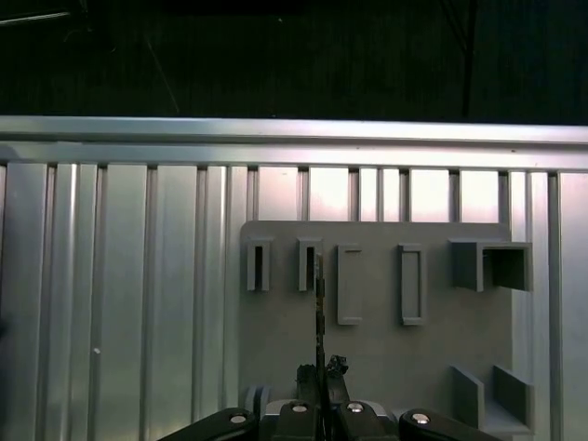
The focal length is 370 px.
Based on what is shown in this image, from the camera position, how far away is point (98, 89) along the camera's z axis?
43.37 inches

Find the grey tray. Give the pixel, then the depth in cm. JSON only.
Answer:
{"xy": [380, 351], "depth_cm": 27.4}

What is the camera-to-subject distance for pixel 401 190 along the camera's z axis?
0.289 metres

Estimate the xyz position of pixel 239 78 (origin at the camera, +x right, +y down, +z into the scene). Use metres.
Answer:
(-0.162, -0.422, 1.100)

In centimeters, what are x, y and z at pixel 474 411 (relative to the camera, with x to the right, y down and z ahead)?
(12.0, 12.6, 23.9)

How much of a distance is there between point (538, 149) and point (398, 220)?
12.6 cm

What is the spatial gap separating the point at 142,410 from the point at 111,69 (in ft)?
3.639

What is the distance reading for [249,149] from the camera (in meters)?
0.290

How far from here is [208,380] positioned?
0.916 ft

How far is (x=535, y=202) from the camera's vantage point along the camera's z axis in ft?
0.948

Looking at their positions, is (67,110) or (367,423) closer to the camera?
(367,423)

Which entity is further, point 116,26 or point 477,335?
point 116,26

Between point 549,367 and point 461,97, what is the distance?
0.996 meters

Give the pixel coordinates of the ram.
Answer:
(319, 305)

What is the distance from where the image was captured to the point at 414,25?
3.650 feet

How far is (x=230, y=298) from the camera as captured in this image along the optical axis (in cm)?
28.2

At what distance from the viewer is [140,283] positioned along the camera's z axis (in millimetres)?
282

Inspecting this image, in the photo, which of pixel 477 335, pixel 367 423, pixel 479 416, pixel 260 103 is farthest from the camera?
pixel 260 103

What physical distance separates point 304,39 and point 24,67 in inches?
33.32
